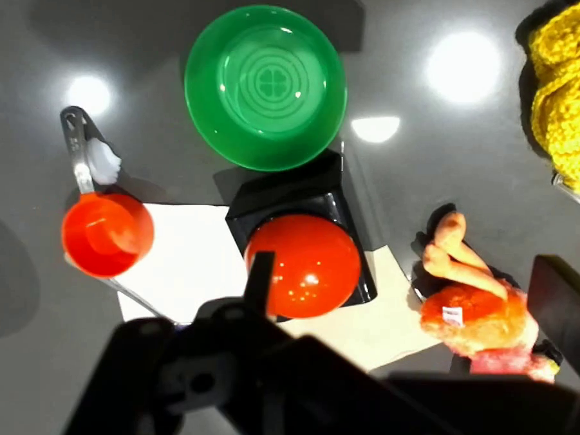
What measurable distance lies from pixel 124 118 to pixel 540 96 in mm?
341

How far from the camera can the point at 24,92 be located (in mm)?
421

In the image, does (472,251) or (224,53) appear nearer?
(224,53)

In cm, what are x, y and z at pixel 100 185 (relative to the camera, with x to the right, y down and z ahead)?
(-17.2, -3.0, 44.2)

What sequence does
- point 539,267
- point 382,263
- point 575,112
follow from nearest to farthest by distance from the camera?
point 539,267
point 575,112
point 382,263

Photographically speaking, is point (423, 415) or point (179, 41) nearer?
point (423, 415)

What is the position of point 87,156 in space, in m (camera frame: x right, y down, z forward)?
(-0.177, -0.053, 0.428)

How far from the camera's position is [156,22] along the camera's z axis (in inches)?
15.02

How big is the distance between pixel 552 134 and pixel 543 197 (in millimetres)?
85

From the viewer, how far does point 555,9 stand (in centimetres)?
34.4

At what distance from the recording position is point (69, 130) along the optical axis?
42.2 cm

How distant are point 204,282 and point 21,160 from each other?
20.2 cm

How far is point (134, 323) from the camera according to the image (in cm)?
10.8

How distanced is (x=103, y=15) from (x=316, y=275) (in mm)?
264

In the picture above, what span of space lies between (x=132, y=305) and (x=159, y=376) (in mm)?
446

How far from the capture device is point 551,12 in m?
0.344

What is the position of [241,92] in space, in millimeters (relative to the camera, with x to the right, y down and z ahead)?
(-40, -102, 392)

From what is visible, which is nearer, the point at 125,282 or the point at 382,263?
the point at 382,263

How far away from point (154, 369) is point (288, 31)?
1.033 ft

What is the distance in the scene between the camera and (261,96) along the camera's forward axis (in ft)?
1.286

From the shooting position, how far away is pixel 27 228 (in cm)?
48.6

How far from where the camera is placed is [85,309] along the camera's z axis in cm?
52.5

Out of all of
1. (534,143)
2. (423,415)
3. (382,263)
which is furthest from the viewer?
(382,263)
